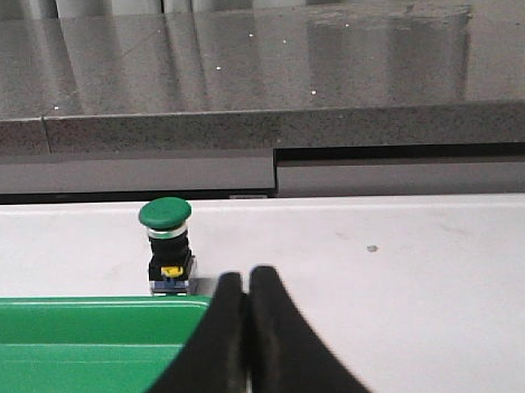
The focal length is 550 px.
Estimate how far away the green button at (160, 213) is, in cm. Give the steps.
Real span ≈ 3.7 cm
Opposite edges: (139, 213), (190, 213)
Apparent span = 190 − 139 = 51 px
Distance = focal length × real span ÷ apparent span = 550 × 3.7 ÷ 51 = 39.9 cm
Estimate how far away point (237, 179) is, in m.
0.571
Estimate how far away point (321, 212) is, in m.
0.533
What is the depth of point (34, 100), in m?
0.598
